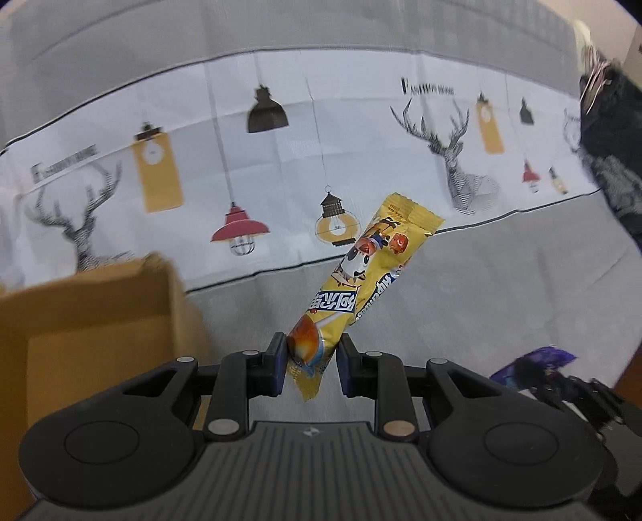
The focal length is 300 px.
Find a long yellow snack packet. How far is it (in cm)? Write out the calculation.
Position in the image: (363, 277)
Edge pixels: (329, 276), (369, 306)
Apparent size = √((369 - 329)² + (306 - 276)²) = 50 px
True size ≈ 2.5 cm
Depth = focal length × true size / apparent size = 300 × 2.5 / 50 = 15.0 cm
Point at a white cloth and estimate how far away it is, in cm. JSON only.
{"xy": [281, 168], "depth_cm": 39.0}
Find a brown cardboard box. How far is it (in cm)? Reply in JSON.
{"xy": [92, 321], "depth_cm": 26.9}
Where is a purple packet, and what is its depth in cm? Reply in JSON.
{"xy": [549, 357], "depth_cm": 18.1}
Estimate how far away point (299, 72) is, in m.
0.350
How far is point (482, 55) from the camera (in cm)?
42.0
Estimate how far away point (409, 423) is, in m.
0.060
